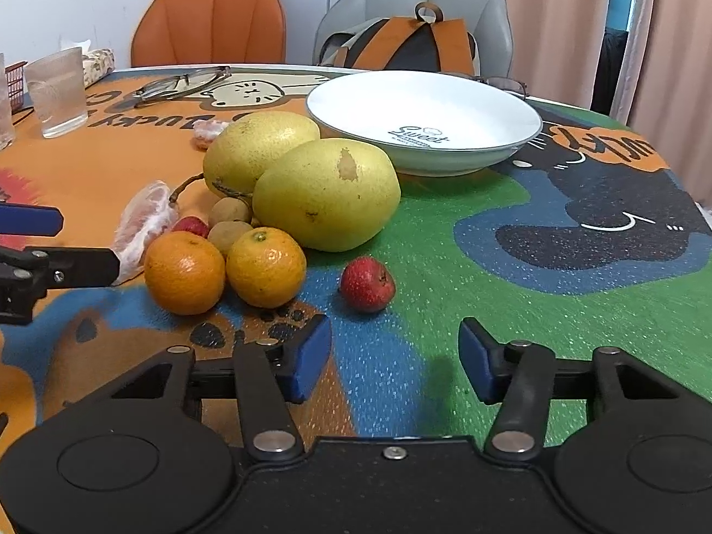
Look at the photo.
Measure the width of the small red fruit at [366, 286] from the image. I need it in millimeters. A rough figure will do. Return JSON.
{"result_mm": 26}
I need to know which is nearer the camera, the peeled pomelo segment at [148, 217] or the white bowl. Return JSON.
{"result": "peeled pomelo segment"}
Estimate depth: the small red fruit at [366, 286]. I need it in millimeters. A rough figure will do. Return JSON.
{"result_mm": 181}
